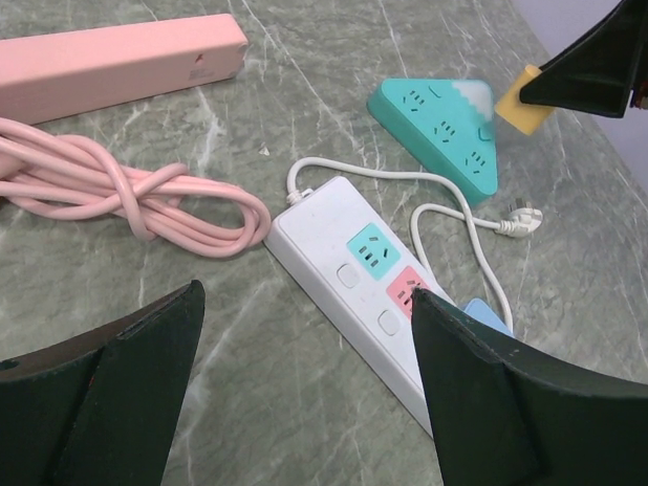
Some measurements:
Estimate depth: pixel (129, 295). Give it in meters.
0.238 m

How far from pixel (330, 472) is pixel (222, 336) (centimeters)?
10.6 cm

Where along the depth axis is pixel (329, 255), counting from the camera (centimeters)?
27.6 cm

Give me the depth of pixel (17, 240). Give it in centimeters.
22.5 cm

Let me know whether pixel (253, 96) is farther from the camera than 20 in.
no

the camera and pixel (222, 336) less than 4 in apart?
no

